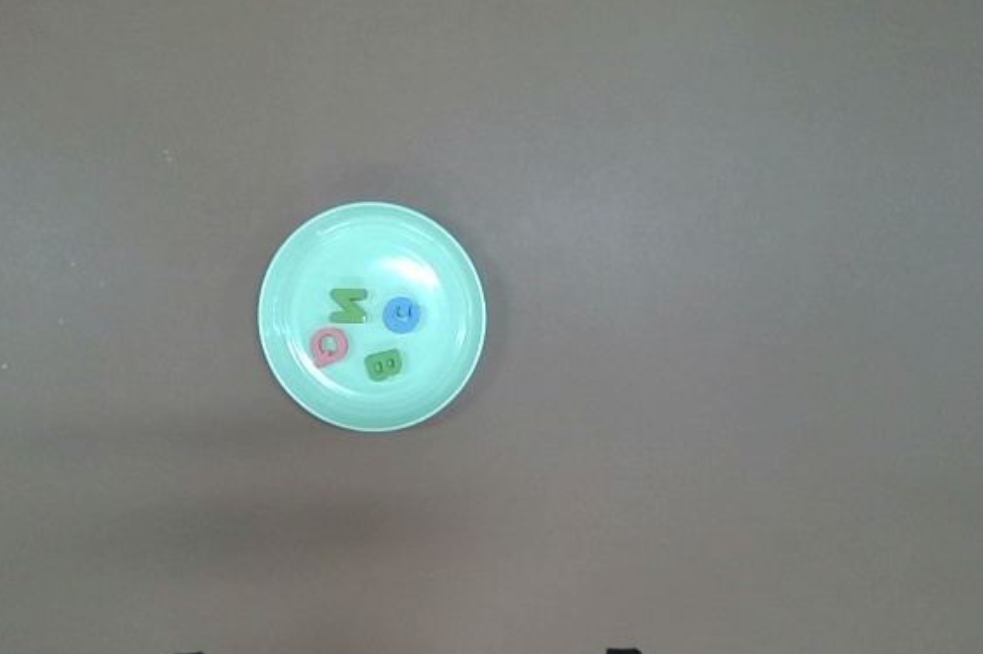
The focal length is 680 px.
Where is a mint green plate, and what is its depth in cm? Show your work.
Pixel: (371, 308)
Edge pixels: (258, 317), (484, 317)
Span in pixels = 484 − 258 = 226 px
Real span ≈ 19.7 cm
Depth = focal length × real span / span in pixels = 680 × 19.7 / 226 = 59.3 cm
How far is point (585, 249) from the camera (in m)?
0.602
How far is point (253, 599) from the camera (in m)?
0.652
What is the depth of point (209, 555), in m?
0.645
